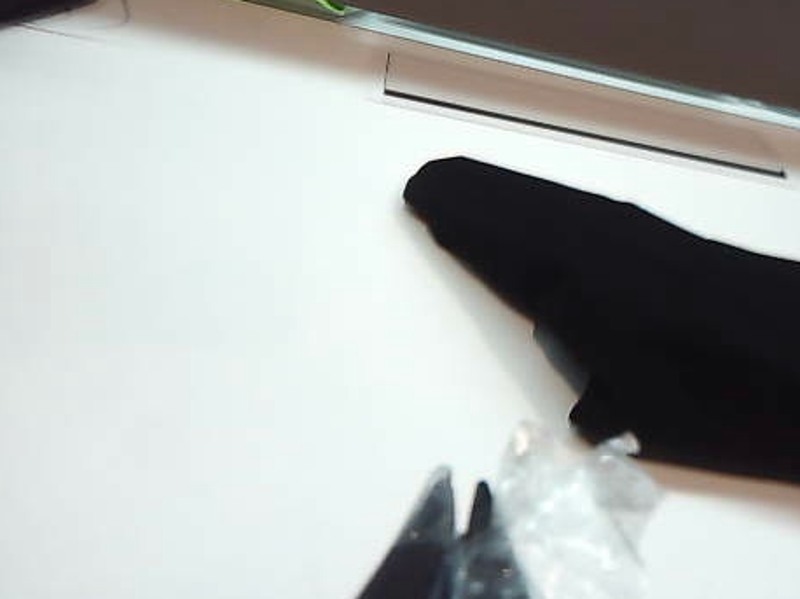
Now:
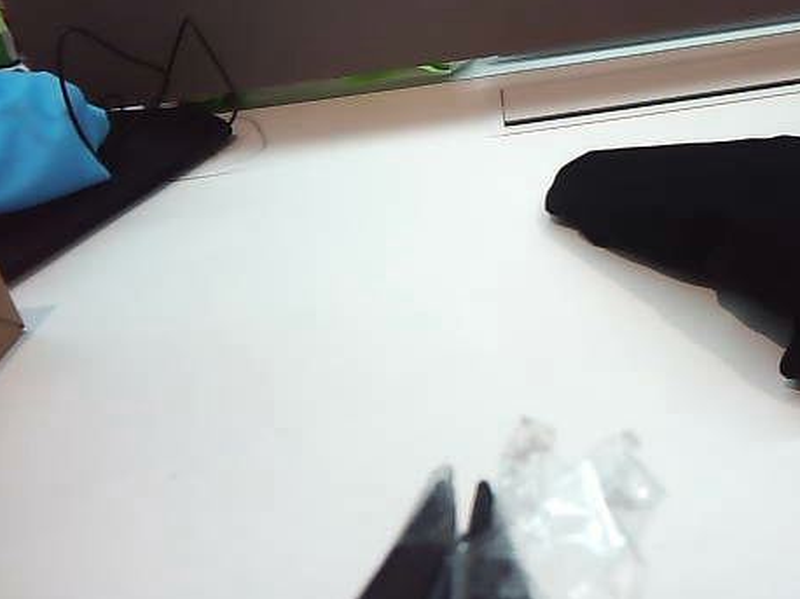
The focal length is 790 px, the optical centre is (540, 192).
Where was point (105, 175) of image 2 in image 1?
out of view
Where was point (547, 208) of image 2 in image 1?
[405, 196]
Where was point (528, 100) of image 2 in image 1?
[411, 74]
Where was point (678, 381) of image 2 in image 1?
[481, 400]
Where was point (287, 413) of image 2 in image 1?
[95, 325]
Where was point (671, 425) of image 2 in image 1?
[464, 439]
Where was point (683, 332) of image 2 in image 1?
[497, 356]
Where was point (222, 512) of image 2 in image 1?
[6, 410]
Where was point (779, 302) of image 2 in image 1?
[588, 359]
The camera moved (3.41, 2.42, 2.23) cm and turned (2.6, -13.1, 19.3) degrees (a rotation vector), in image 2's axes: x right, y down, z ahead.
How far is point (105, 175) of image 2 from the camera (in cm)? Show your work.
Match in image 1: out of view, so can't triangulate
Depth by eye: about 58.9 cm
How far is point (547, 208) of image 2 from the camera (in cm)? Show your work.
Match in image 1: (405, 196)
Lens distortion: small
With the camera's turn undone = (405, 196) rotated by (-2.6, 13.1, -19.3) degrees = (598, 245)
Shift in x = 598 - 547 = 51 px
Pixels from centre = 598 - 540 = 58 px
Depth = (focal length * move right - pixels from centre * move ahead) / shift = (790 * 3.41 - 58 * 2.23) / 51 = (2693.9 - 129.34) / 51 = 2564.56 / 51 = 50.3 cm
